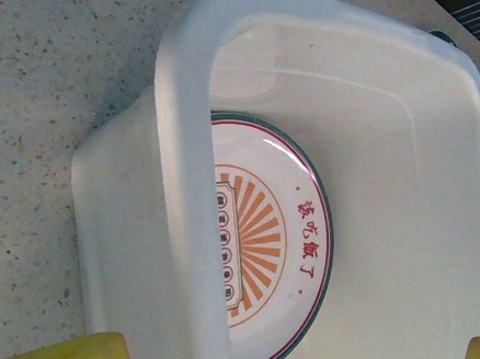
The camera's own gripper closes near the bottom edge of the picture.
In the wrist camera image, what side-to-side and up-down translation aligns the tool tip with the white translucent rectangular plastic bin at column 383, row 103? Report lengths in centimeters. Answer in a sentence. The planar move that aligns the end effector with the white translucent rectangular plastic bin is 5.8 centimeters right and 0.1 centimeters up.
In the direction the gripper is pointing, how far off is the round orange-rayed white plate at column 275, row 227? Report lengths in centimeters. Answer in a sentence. Only counting the approach direction, the round orange-rayed white plate at column 275, row 227 is forward of the fingertip plane by 21.7 centimeters.
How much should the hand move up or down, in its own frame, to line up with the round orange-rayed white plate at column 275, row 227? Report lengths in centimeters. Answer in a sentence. In the tool frame, the vertical correction needed to align with the round orange-rayed white plate at column 275, row 227 is 9.4 centimeters down.
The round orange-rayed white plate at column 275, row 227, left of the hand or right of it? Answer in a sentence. Relative to my fingers, the round orange-rayed white plate at column 275, row 227 is on my left.
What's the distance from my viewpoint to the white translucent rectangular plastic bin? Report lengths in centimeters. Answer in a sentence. Measured from the camera, the white translucent rectangular plastic bin is 28.8 centimeters away.
